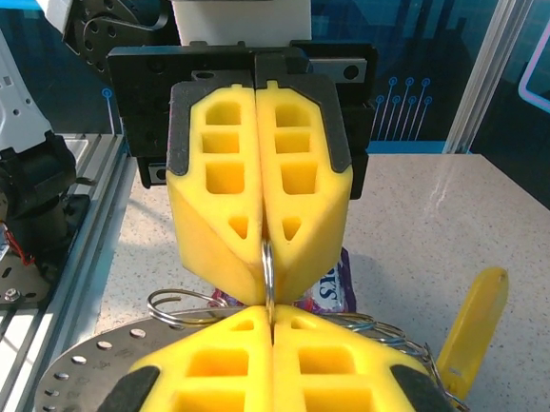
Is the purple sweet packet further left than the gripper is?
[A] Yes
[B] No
B
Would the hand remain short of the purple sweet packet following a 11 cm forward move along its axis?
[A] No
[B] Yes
B
